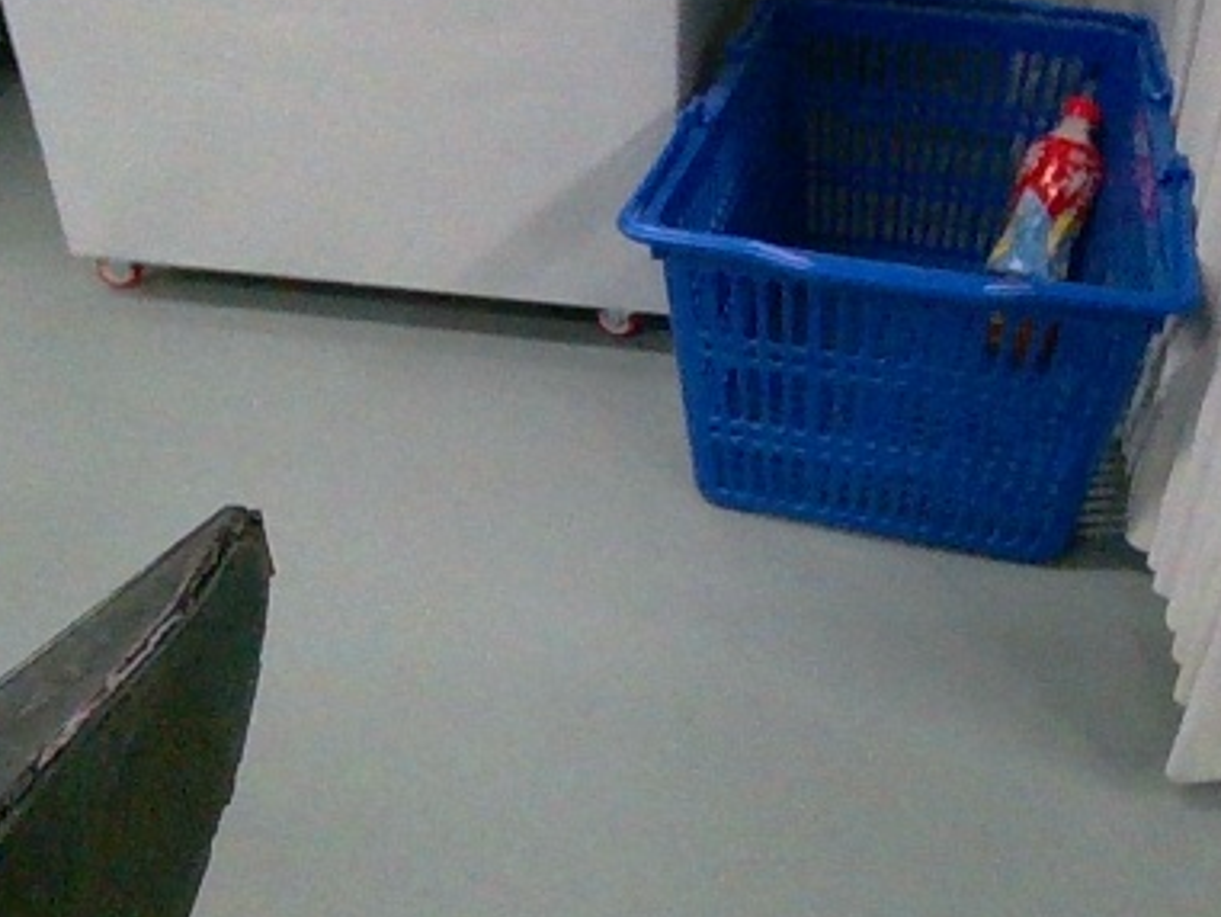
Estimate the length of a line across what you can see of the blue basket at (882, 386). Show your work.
Actual span ≈ 30.7 cm
Edge pixels: (623, 219), (1194, 306)
Apparent span = √((1194 − 623)² + (306 − 219)²) = 578 px
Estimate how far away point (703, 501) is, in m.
0.86
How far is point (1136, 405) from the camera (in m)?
0.82
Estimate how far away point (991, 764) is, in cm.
70.9
